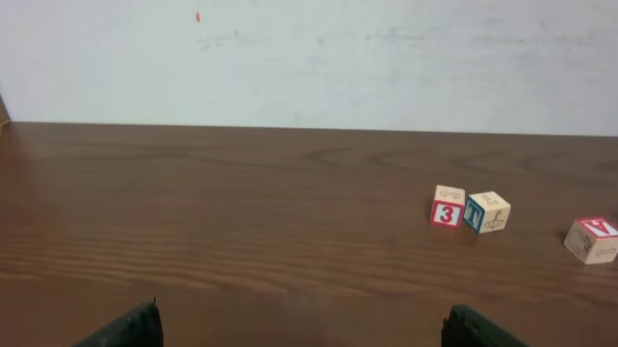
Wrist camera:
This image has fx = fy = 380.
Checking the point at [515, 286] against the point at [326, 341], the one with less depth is the point at [326, 341].
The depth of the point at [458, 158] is 20.7 inches.
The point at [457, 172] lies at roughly 19.4 inches from the camera.
